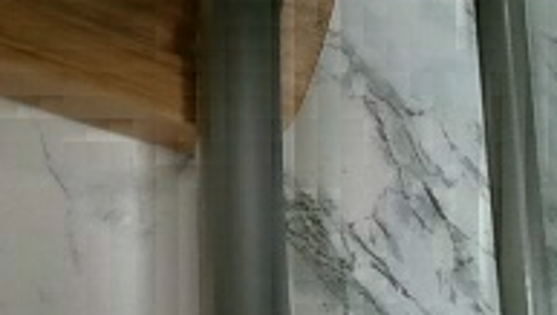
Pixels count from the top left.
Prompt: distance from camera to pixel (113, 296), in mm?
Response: 192 millimetres.

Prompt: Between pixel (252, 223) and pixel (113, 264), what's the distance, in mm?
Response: 33 millimetres.

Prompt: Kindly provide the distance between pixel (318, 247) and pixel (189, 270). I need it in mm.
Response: 41 millimetres.

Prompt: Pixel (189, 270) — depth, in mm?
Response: 205 millimetres.

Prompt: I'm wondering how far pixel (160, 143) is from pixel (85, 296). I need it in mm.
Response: 38 millimetres.

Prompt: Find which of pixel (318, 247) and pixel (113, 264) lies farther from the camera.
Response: Pixel (318, 247).

